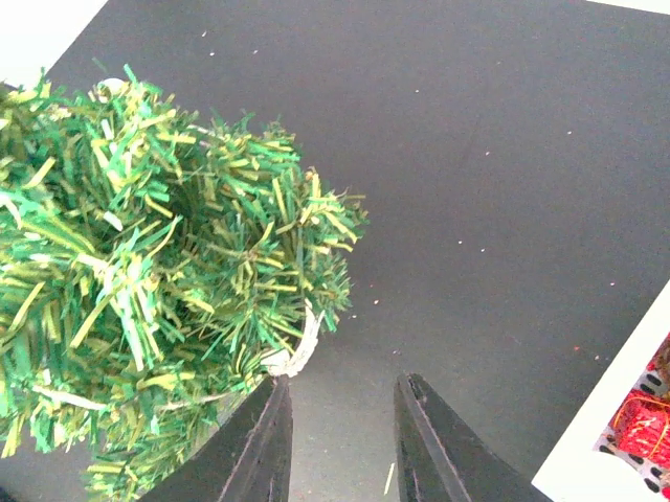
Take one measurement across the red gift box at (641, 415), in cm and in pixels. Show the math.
True size ≈ 4.2 cm
Edge pixels: (641, 391), (641, 456)
Apparent size = 456 - 391 = 65 px
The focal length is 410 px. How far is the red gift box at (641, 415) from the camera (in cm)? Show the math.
Depth = focal length × true size / apparent size = 410 × 4.2 / 65 = 26.5 cm
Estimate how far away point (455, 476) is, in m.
0.054
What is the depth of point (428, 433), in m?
0.067
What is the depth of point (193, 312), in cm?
15.7
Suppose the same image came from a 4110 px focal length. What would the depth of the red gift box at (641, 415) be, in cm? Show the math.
Depth = focal length × true size / apparent size = 4110 × 4.2 / 65 = 265.6 cm
